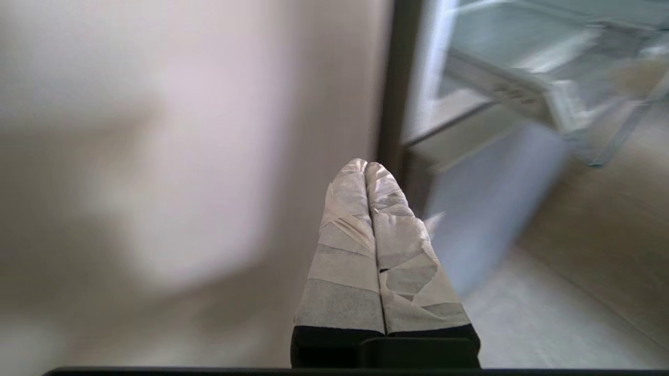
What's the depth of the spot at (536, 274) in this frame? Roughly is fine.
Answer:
1165 mm
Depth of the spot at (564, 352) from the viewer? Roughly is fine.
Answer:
1054 mm
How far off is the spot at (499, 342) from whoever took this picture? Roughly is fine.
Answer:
1066 mm
